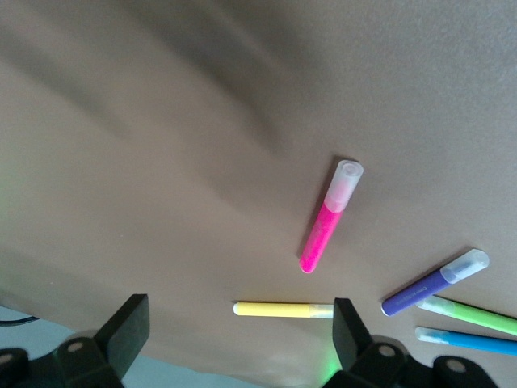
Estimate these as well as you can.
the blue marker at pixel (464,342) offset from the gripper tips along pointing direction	194 millimetres
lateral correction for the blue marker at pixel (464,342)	right
